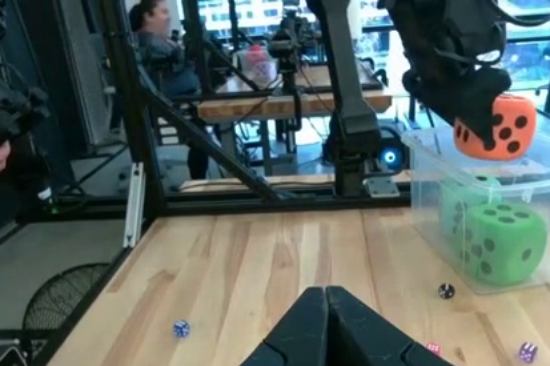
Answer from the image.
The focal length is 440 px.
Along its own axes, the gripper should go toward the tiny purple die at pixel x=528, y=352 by 8.9 in right and 8.0 in down.
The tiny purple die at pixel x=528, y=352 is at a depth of 17.0 in.
